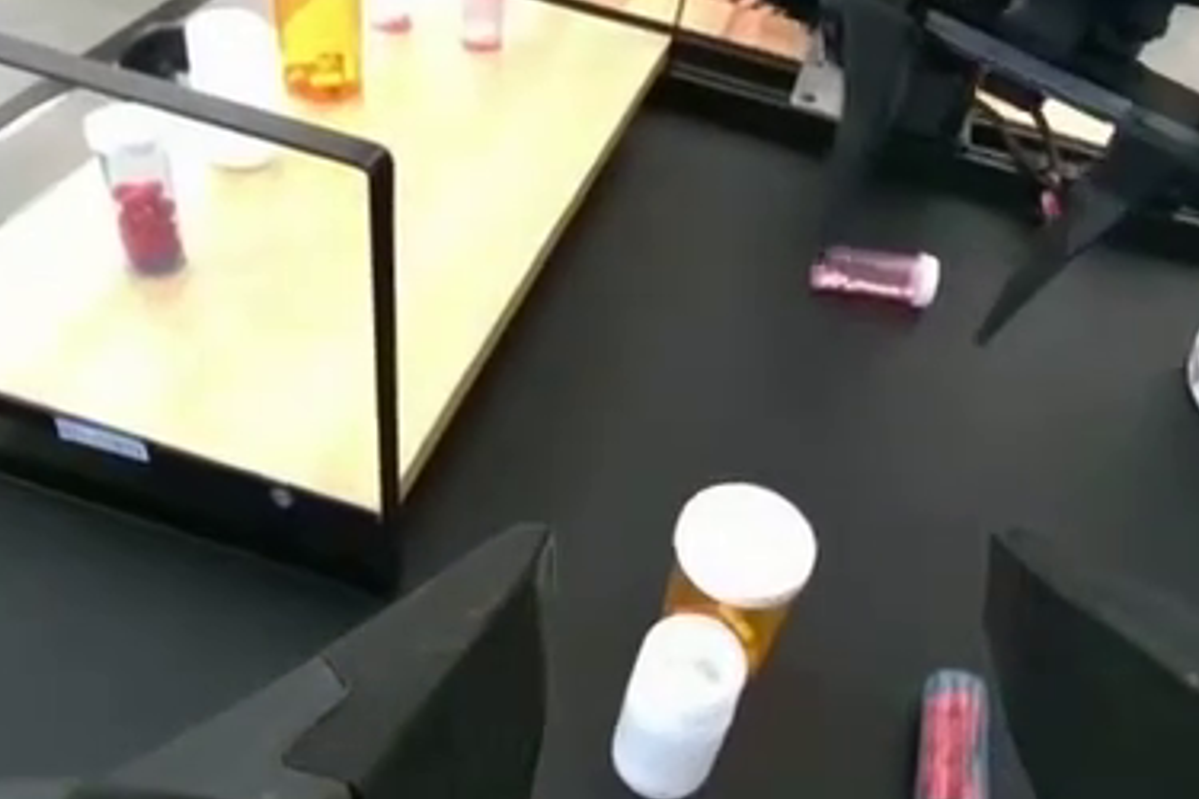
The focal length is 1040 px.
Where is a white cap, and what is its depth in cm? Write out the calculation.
Location: (746, 544)
Opposite edges: (676, 544), (816, 544)
Apparent size = 816 − 676 = 140 px
Actual size ≈ 4.6 cm
Distance = focal length × actual size ÷ apparent size = 1040 × 4.6 ÷ 140 = 34.2 cm
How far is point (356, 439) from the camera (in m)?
0.359
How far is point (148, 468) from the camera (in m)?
0.353
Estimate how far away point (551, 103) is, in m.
0.549
